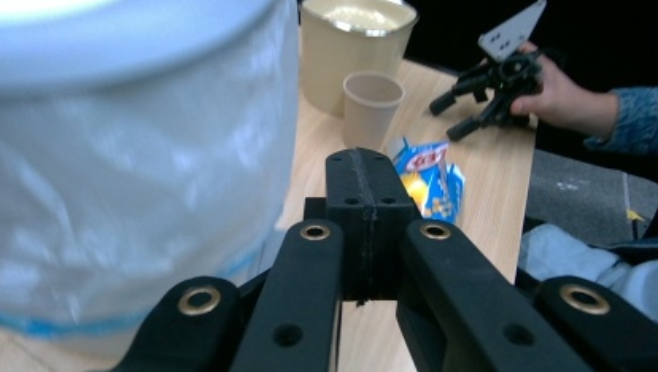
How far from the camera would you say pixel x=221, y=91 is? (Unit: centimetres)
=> The camera is 12.1 centimetres from pixel x=221, y=91.
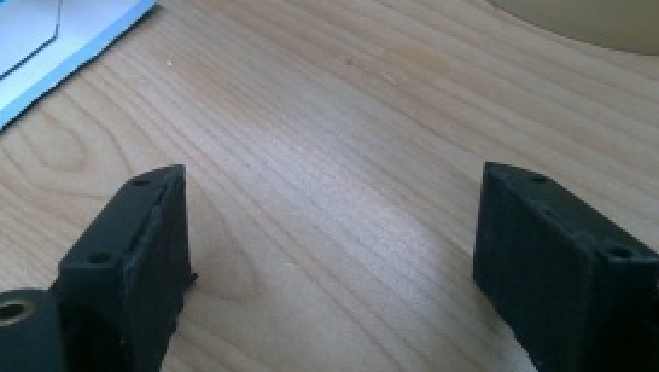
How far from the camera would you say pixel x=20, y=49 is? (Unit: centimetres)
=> The camera is 12.9 centimetres from pixel x=20, y=49.
